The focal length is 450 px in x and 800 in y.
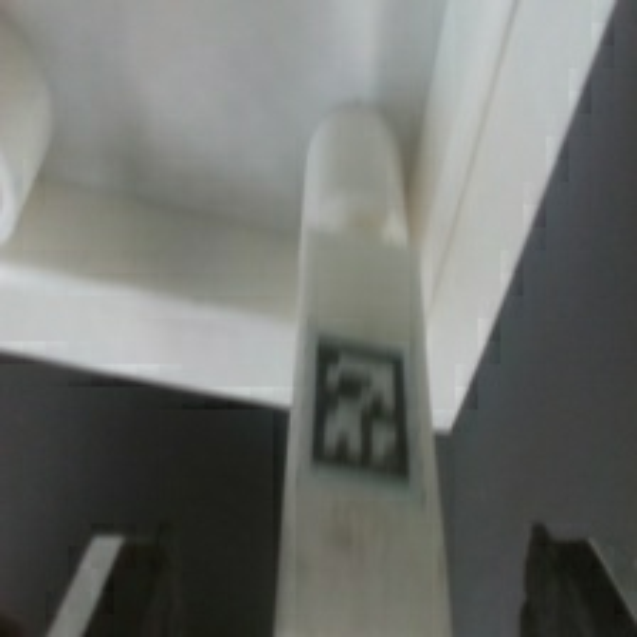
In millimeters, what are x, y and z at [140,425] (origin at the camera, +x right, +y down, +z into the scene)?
(-89, 31, 221)

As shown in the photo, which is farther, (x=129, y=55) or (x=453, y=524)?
(x=453, y=524)

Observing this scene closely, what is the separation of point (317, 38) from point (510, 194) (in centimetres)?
6.0

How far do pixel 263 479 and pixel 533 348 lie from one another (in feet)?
0.45

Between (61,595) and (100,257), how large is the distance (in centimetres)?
22.2

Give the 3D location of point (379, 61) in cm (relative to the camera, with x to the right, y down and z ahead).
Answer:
(1.7, -4.2, 13.4)

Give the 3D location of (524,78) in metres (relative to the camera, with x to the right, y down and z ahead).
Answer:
(0.048, -0.032, 0.107)

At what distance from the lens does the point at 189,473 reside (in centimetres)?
23.9

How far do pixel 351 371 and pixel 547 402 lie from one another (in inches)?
5.68

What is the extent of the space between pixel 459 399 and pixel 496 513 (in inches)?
4.23

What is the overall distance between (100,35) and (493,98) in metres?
0.11

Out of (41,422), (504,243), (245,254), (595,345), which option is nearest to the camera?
(504,243)

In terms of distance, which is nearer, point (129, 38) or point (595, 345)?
point (129, 38)

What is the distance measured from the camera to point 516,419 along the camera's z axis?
0.697 ft

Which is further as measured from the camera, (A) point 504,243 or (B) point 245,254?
(B) point 245,254

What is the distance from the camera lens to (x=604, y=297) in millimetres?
179

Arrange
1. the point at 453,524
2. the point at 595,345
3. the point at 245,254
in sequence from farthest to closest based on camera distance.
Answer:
the point at 453,524, the point at 595,345, the point at 245,254

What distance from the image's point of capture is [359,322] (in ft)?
0.35

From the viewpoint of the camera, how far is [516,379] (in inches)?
7.90

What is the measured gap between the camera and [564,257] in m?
0.17

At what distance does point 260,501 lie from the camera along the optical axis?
0.25 metres

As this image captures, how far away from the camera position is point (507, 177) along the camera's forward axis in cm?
12.0

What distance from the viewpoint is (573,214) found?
16.1cm
